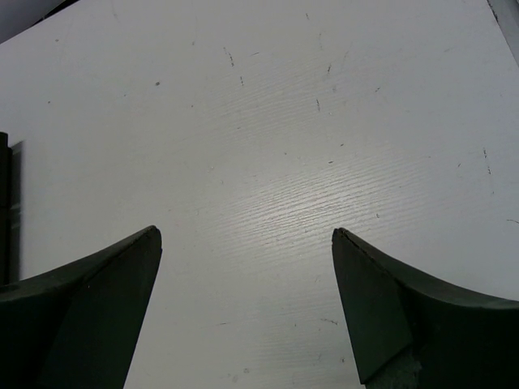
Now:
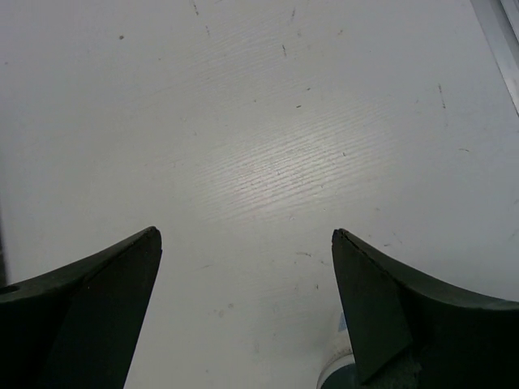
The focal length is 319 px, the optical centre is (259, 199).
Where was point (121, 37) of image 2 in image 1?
[157, 83]
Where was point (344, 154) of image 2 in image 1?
[377, 215]
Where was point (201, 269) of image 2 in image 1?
[218, 326]
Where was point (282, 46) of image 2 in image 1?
[316, 100]
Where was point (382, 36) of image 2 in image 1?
[421, 95]
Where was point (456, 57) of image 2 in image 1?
[502, 122]
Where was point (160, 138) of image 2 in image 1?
[186, 184]
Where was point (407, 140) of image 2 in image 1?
[448, 206]
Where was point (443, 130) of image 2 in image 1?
[488, 198]
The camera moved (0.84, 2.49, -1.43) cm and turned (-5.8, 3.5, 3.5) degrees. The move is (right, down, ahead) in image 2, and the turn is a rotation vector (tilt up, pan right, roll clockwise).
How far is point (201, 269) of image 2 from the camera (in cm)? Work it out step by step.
Same point in image 1: (218, 326)
Lens distortion: small
With the camera's turn undone = (218, 326) rotated by (5.8, -3.5, -3.5) degrees = (206, 294)
Parallax in y = 294 - 269 = 25 px
Pixels from centre = 294 - 199 = 95 px
Depth = (focal length * move down - pixels from centre * move ahead) / parallax = (319 * 2.49 - 95 * (-1.43)) / 25 = (794.31 - (-135.85)) / 25 = 930.16 / 25 = 37.2 cm
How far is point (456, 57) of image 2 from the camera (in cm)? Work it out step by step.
Same point in image 1: (502, 122)
Lens distortion: small
With the camera's turn undone = (502, 122) rotated by (5.8, -3.5, -3.5) degrees = (474, 77)
Parallax in y = 77 - 57 = 20 px
Pixels from centre = 77 - 199 = -122 px
Depth = (focal length * move down - pixels from centre * move ahead) / parallax = (319 * 2.49 - (-122) * (-1.43)) / 20 = (794.31 - 174.46) / 20 = 619.85 / 20 = 31.0 cm
